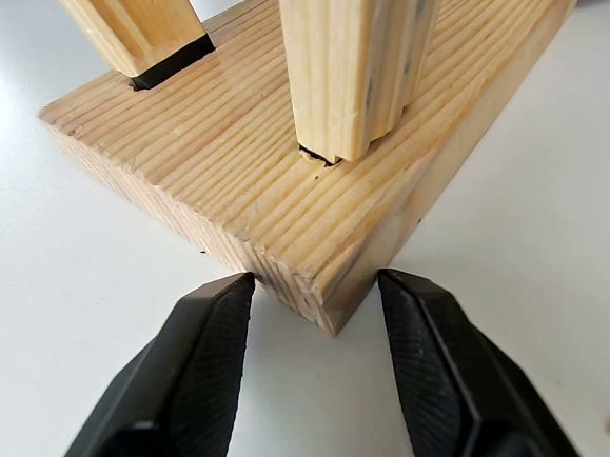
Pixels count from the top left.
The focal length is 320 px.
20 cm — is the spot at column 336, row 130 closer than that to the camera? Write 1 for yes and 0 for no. 1
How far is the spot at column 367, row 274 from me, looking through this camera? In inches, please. I'd say 3.8 in.
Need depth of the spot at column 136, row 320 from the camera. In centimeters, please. Approximately 10.4 cm.
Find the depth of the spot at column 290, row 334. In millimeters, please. That's 97 mm.
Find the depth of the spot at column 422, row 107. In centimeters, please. Estimated at 11.4 cm.
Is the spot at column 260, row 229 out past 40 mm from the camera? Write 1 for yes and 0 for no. 1
